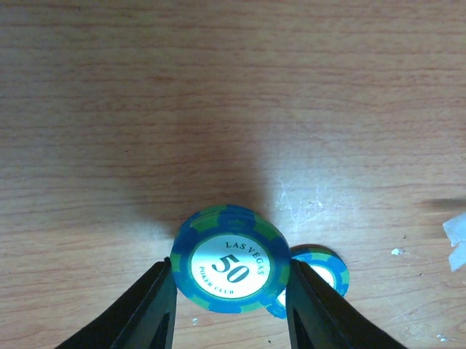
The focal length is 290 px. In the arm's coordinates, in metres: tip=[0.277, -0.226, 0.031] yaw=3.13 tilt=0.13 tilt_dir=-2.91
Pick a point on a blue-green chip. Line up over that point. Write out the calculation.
Blue-green chip: at (230, 257)
Going straight down, the gripper lands at: (232, 278)
Gap right in the image ≈ -0.001 m
Gap up in the image ≈ 0.012 m
Image right, in the arm's axes = (cos(yaw), sin(yaw)) = (cos(3.13), sin(3.13)) = (-1.000, 0.012)
Image up, in the arm's axes = (-sin(yaw), cos(yaw)) = (-0.012, -1.000)
Move = gap right · image right + gap up · image up = -0.001 · (-1.000, 0.012) + 0.012 · (-0.012, -1.000) = (0.001, -0.012) m
New position = tip + move = (0.277, -0.226) + (0.001, -0.012) = (0.278, -0.238) m
Length of the move = √(0.001² + (-0.012)²) = 0.012 m
Lined up before moving (within 0.02 m)? 0.012 < 0.02, so yes
